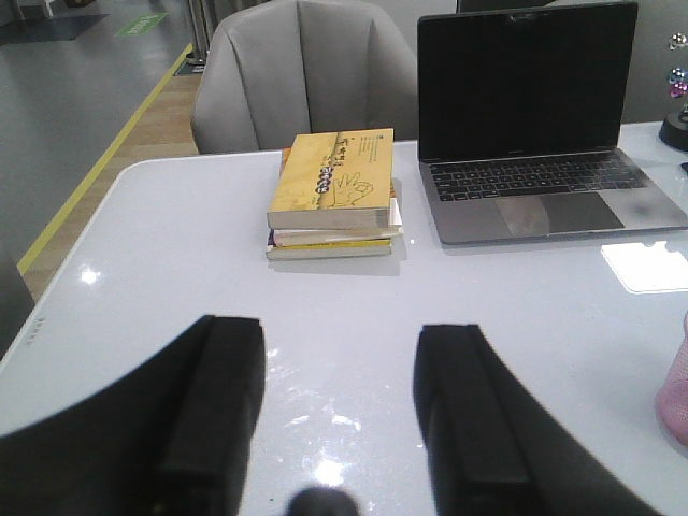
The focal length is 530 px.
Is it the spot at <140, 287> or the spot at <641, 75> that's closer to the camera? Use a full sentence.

Measured from the camera, the closer of the spot at <140, 287> and the spot at <641, 75> is the spot at <140, 287>.

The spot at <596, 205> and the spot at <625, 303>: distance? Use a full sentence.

distance from the spot at <596, 205> to the spot at <625, 303> is roughly 171 mm

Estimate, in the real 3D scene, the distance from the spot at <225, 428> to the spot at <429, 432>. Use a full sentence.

The estimated distance from the spot at <429, 432> to the spot at <225, 428> is 38 mm.

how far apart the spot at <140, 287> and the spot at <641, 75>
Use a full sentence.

The Euclidean distance from the spot at <140, 287> to the spot at <641, 75> measures 982 mm.

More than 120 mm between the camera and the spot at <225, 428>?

nope

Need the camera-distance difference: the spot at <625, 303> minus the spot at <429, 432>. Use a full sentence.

The depth offset of the spot at <625, 303> relative to the spot at <429, 432> is 451 mm.

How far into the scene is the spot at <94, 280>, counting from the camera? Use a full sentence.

In camera coordinates, the spot at <94, 280> has a depth of 636 mm.

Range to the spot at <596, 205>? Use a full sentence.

The distance between the lens and the spot at <596, 205> is 676 mm.

